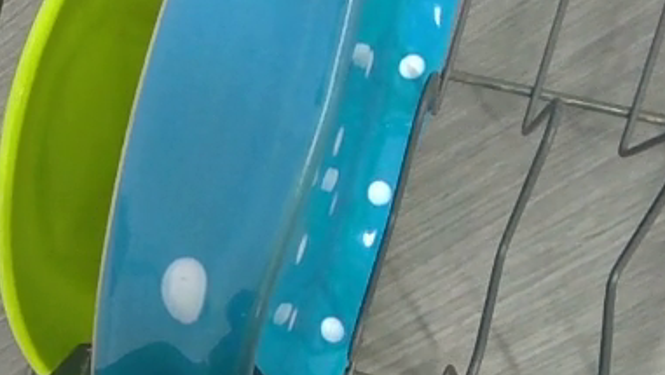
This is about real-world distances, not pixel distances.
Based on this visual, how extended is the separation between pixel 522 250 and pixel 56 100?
0.178 meters

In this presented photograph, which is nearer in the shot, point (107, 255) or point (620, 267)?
point (107, 255)

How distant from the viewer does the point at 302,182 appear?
96mm

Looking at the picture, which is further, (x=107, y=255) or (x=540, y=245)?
(x=540, y=245)

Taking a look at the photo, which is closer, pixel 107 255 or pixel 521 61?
pixel 107 255

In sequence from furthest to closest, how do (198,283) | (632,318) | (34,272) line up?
1. (632,318)
2. (34,272)
3. (198,283)

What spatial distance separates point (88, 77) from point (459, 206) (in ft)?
0.492

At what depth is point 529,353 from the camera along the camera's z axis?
0.948ft

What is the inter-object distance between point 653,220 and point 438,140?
78mm

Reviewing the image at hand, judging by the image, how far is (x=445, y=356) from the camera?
0.954ft

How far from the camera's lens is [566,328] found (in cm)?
28.9

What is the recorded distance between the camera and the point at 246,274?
96 millimetres

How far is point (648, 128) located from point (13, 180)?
0.220 m

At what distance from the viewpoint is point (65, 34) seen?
0.191 m

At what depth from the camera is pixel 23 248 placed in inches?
7.45

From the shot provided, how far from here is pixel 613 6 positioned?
29.9 centimetres

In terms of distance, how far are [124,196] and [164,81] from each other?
0.016 m

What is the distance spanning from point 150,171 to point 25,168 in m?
0.105

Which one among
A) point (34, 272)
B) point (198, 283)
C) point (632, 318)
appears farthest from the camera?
point (632, 318)

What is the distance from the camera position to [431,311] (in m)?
0.292

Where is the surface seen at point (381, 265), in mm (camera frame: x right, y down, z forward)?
(17, 30, 293)

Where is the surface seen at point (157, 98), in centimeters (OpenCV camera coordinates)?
(-2.3, -1.2, 9.7)

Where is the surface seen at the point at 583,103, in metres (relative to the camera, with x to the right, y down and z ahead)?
(0.086, -0.028, 0.295)
